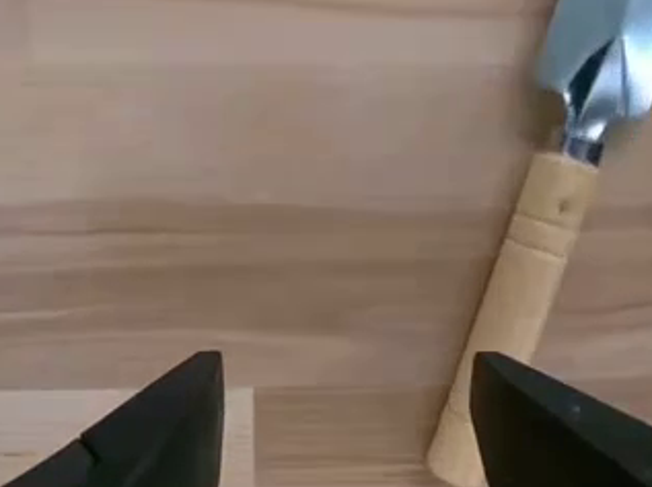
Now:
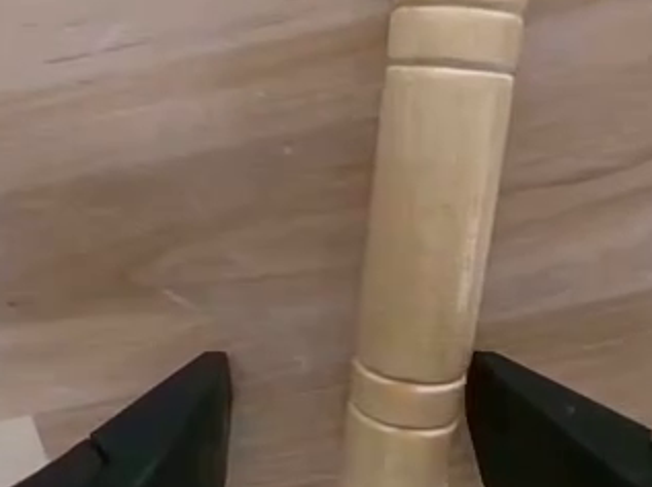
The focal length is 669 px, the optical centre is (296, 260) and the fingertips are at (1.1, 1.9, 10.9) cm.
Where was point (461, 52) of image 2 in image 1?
[547, 245]
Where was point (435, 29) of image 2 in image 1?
[537, 232]
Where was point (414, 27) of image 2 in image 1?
[527, 228]
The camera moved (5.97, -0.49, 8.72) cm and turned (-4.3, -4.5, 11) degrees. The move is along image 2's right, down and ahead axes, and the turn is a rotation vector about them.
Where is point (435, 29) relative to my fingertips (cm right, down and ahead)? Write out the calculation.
Match in image 1: (537, 232)
Lens distortion: small
With the camera's turn undone = (537, 232) rotated by (4.3, 4.5, -11) degrees = (585, 127)
Parallax in x = 585 - 435 = 150 px
Pixels from centre = 585 - 296 = 289 px
Depth = (focal length * move right - pixels from centre * move ahead) / parallax = (669 * 5.97 - 289 * 8.72) / 150 = (3993.93 - 2520.08) / 150 = 1473.85 / 150 = 9.8 cm
Right of the camera = (x - centre x) * depth / focal length = (435 - 296) * 9.8 / 669 = 2.0 cm
Down from the camera = (y - centre y) * depth / focal length = (29 - 260) * 9.8 / 669 = -3.4 cm
From the fingertips = (right, down, depth) - fingertips = (2.0, -3.4, 9.8) - (1.1, 1.9, 10.9) = (0.9, -5.3, -1.1) cm
Is that point where the fingertips would close? no
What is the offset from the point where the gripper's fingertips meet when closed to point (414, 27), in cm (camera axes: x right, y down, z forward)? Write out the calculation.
Match in image 1: (527, 228)
Lens distortion: small
With the camera's turn undone = (527, 228) rotated by (4.3, 4.5, -11) degrees = (574, 125)
Parallax in x = 574 - 414 = 160 px
Pixels from centre = 574 - 296 = 278 px
Depth = (focal length * move right - pixels from centre * move ahead) / parallax = (669 * 5.97 - 278 * 8.72) / 160 = (3993.93 - 2424.16) / 160 = 1569.77 / 160 = 9.8 cm
Right of the camera = (x - centre x) * depth / focal length = (414 - 296) * 9.8 / 669 = 1.7 cm
Down from the camera = (y - centre y) * depth / focal length = (27 - 260) * 9.8 / 669 = -3.4 cm
From the fingertips = (right, down, depth) - fingertips = (1.7, -3.4, 9.8) - (1.1, 1.9, 10.9) = (0.6, -5.3, -1.1) cm
Is that point where the fingertips would close? no
